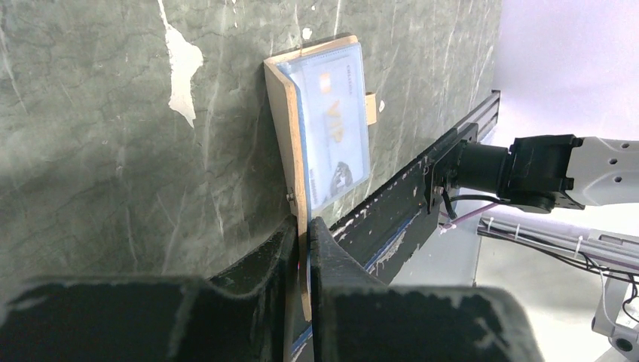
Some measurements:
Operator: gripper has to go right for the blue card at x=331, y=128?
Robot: Yes
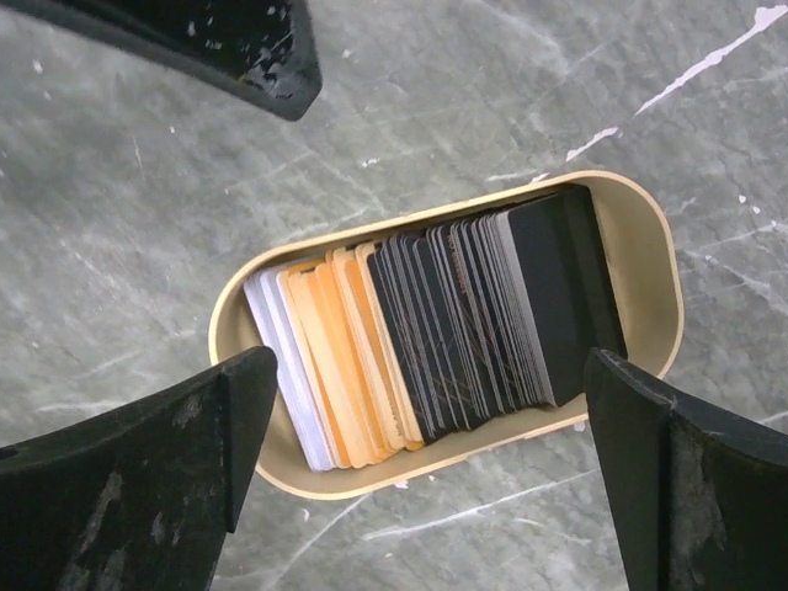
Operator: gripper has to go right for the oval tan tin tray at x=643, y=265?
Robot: Yes
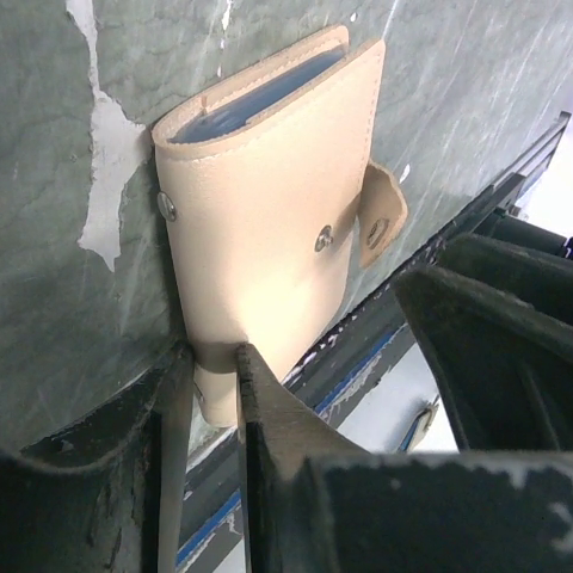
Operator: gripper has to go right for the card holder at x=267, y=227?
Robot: Yes
